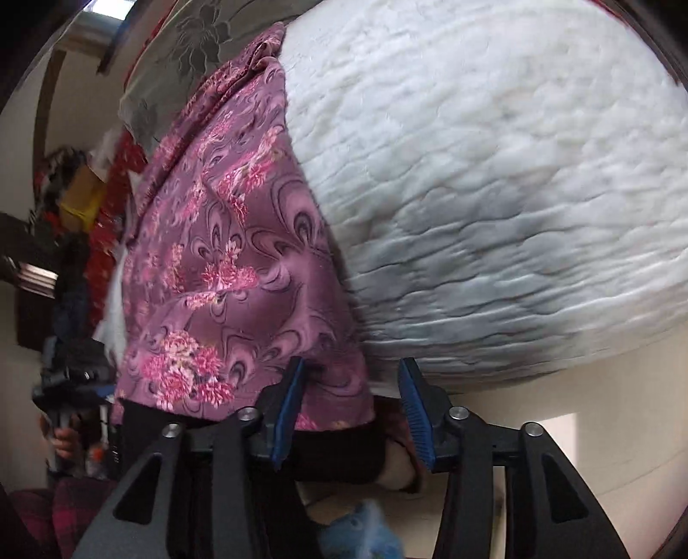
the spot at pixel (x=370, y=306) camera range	12.4 centimeters
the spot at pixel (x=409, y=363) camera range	10.7 centimeters
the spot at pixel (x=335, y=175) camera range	10.9 centimeters
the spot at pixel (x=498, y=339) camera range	9.3 centimeters
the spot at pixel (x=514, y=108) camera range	6.4 centimeters
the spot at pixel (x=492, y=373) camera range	10.1 centimeters
